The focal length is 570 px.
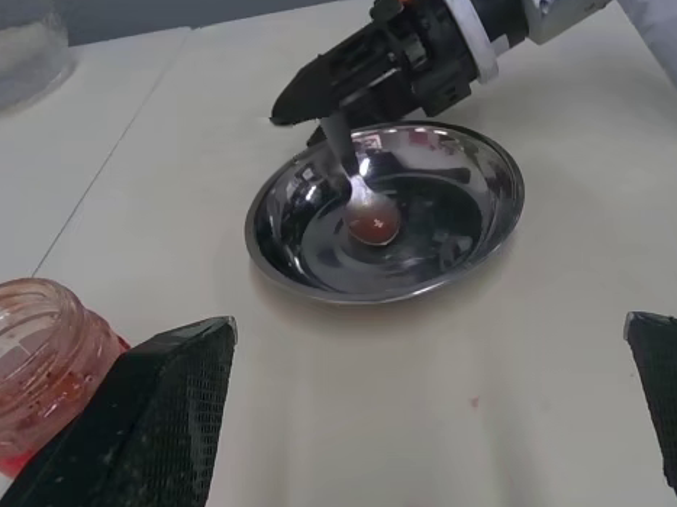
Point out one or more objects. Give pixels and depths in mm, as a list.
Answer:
- spoon (361, 202): 304 mm

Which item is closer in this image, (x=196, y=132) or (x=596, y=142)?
(x=596, y=142)

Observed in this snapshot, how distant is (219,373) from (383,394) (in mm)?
150

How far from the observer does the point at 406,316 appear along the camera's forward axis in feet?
0.858

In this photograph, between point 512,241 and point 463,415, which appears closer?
point 463,415

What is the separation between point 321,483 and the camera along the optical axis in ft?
0.693

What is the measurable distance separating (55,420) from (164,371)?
13.8 cm

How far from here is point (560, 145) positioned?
328 mm

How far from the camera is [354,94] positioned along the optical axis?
0.293 meters

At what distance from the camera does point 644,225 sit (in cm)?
27.0

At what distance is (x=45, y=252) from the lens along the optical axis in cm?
37.1

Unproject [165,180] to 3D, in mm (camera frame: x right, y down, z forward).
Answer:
(-117, -49, 403)

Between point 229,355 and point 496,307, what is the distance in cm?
17.5

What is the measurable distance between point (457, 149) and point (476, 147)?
12 millimetres

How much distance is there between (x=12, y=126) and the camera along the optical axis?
1.777ft

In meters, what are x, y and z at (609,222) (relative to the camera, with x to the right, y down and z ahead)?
(0.134, -0.016, 0.275)

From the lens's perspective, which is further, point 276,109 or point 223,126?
point 223,126

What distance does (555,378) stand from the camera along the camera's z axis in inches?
8.64
